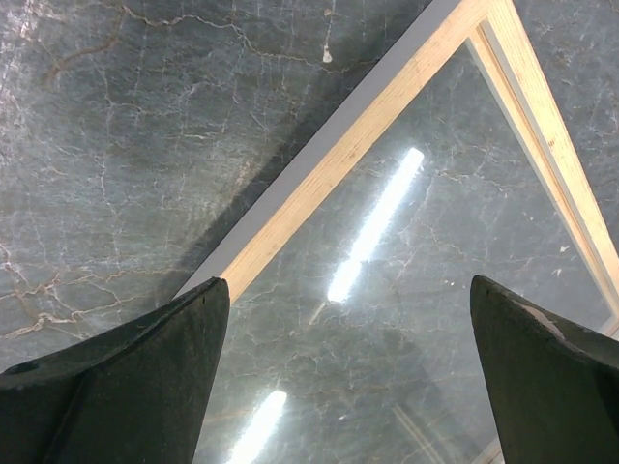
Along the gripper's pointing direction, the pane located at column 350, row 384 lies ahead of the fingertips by 2.7 centimeters.
